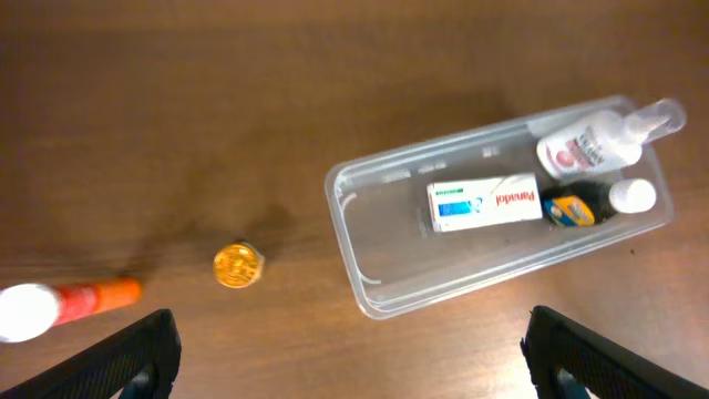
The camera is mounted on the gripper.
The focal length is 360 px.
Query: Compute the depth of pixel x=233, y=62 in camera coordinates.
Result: 40.9 cm
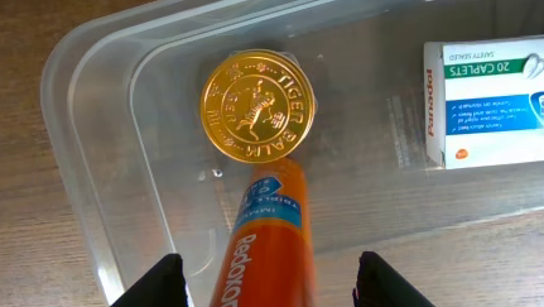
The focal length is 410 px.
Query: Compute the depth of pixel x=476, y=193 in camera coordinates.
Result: 20.3 cm
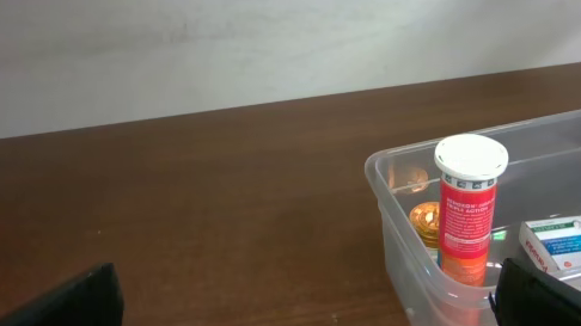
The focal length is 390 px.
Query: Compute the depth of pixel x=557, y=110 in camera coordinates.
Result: 48.6 cm
